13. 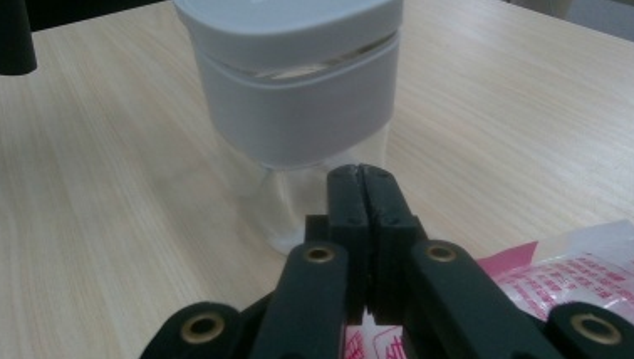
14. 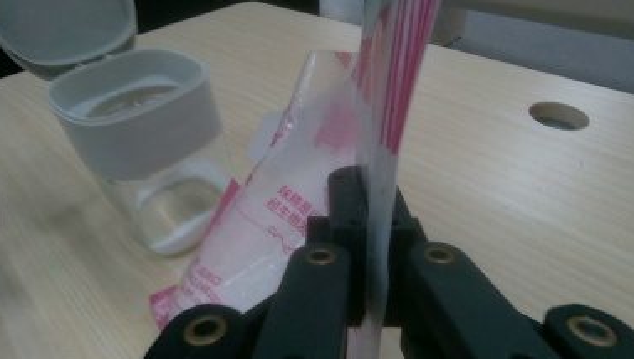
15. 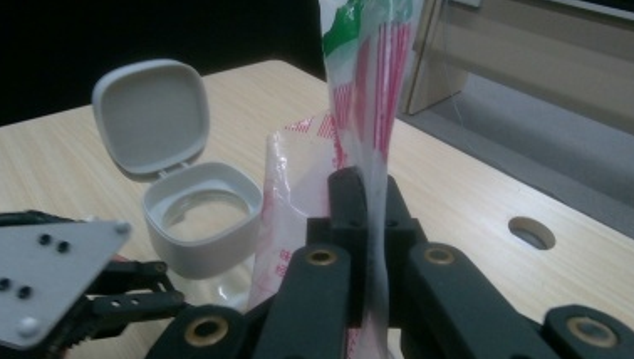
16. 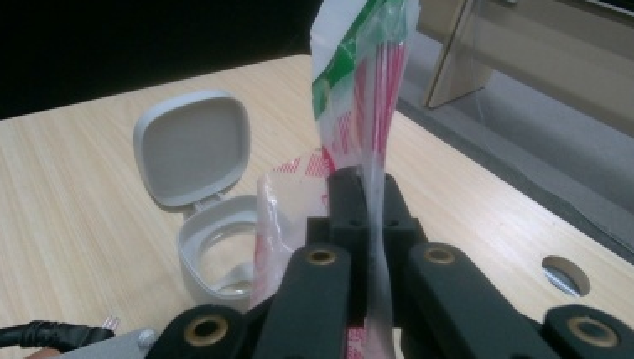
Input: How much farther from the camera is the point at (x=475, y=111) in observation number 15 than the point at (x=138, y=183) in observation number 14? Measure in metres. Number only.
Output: 1.801
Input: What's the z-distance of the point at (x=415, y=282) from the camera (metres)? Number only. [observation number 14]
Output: 0.067
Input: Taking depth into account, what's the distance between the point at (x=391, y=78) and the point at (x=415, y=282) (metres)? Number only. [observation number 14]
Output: 0.040
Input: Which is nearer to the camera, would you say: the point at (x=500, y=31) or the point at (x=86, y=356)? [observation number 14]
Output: point at (x=86, y=356)
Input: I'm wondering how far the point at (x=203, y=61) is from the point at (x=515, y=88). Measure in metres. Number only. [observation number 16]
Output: 2.113
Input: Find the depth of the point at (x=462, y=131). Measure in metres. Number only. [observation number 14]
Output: 0.318
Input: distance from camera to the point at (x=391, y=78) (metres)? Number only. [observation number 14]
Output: 0.072
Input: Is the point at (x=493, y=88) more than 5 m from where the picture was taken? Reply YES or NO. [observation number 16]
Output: NO
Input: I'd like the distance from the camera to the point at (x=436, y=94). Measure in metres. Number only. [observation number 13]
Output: 0.292
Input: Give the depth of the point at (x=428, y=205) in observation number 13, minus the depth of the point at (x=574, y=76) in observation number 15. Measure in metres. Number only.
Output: -1.142
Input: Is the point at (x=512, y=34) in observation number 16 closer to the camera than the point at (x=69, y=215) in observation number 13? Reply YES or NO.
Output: NO
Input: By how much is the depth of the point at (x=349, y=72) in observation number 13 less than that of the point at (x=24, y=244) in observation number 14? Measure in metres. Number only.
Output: 0.127
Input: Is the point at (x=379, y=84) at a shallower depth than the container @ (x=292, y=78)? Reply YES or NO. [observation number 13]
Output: NO
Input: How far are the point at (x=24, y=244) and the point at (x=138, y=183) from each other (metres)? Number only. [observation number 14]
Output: 0.126
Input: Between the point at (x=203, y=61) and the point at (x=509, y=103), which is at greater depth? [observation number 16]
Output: point at (x=509, y=103)
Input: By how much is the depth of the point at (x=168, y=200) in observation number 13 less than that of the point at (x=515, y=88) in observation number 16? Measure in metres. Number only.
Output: 1.950
